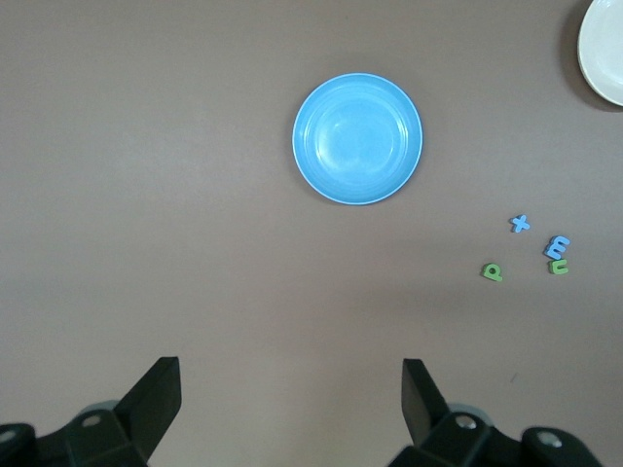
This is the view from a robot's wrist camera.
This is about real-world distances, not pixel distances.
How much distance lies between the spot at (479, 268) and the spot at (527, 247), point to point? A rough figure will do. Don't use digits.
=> three inches
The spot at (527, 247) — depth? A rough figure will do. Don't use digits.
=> twenty-four inches
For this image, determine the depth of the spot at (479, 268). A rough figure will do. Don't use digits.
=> twenty-five inches
